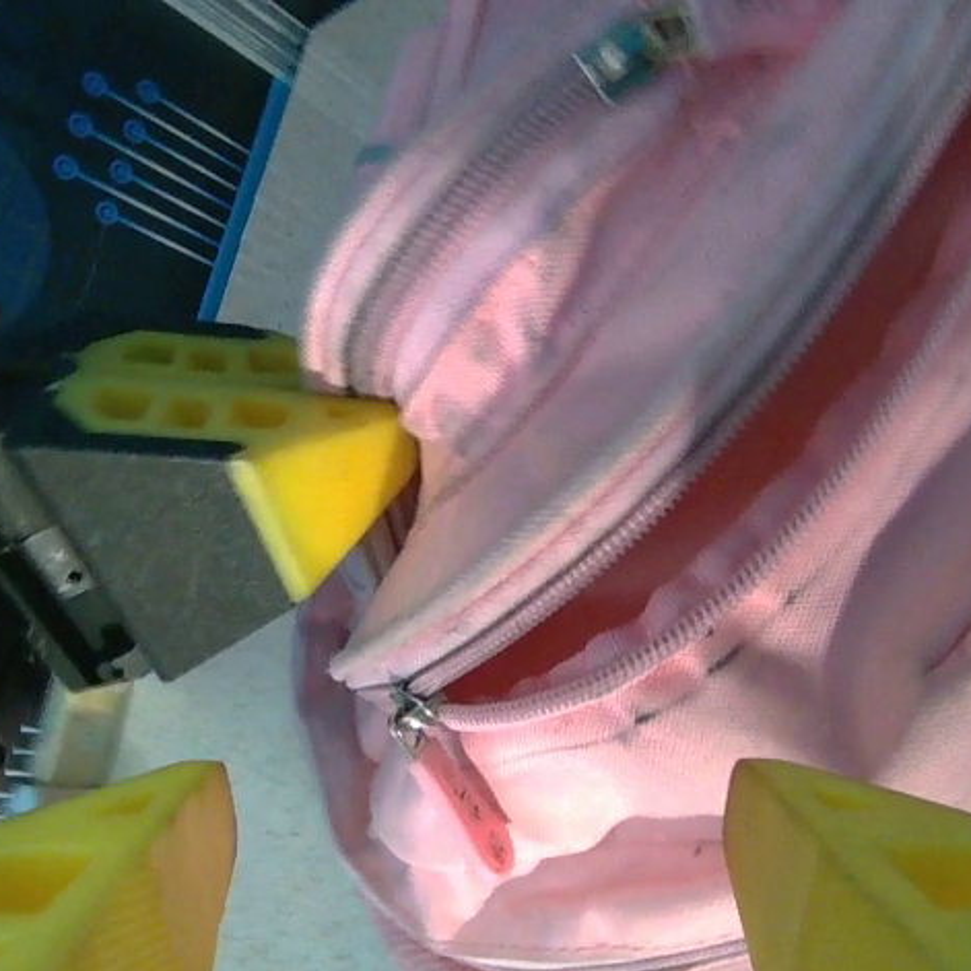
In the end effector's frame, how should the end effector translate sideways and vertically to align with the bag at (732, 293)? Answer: 33 millimeters right, 51 millimeters up
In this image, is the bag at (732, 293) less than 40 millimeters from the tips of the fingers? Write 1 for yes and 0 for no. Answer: 0
